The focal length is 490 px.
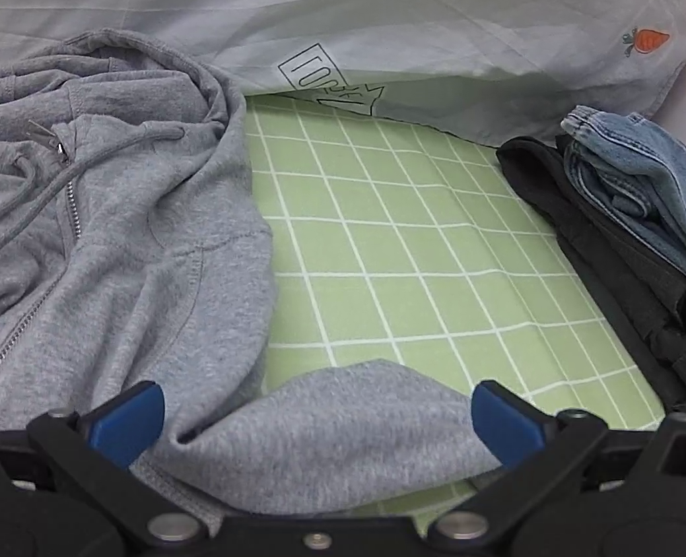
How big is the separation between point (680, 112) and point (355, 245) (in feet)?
1.588

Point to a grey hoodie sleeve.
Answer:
(344, 440)

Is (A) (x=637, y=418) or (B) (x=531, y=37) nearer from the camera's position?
(A) (x=637, y=418)

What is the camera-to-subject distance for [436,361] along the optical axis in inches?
10.30

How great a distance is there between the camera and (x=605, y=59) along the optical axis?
403 mm

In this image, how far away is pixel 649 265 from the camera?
309mm

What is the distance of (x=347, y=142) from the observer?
1.273 ft

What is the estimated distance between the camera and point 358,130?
1.343ft

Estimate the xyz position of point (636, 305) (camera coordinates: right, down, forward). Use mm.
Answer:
(222, 22, 323)

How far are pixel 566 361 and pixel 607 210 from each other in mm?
122

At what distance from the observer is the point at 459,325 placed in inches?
11.29

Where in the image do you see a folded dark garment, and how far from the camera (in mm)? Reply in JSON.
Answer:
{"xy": [617, 240], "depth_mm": 330}

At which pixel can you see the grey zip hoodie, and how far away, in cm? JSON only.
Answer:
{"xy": [46, 234], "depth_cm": 20.0}

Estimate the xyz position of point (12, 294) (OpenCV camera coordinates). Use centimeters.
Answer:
(-14.7, 0.8, 18.3)

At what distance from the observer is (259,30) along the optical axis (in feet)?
1.115

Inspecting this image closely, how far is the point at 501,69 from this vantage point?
39.0 centimetres

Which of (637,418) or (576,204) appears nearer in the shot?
(637,418)

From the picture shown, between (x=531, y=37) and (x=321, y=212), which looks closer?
(x=321, y=212)

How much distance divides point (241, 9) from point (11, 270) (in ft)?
0.846

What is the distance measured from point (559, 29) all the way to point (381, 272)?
0.293 meters
